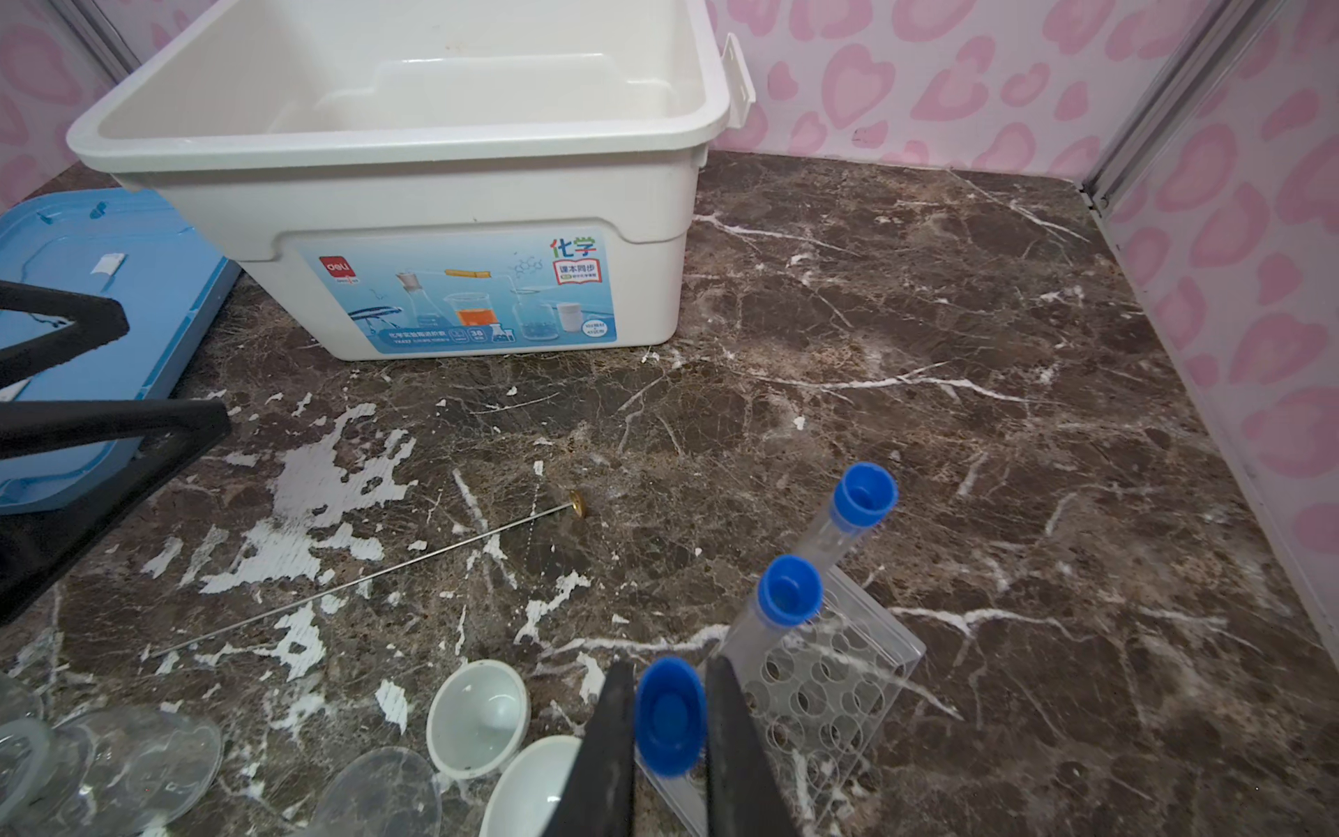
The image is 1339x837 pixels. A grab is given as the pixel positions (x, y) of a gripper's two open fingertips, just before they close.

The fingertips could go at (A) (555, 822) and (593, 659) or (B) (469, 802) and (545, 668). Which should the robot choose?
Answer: B

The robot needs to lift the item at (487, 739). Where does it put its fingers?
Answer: [[472, 805], [517, 645]]

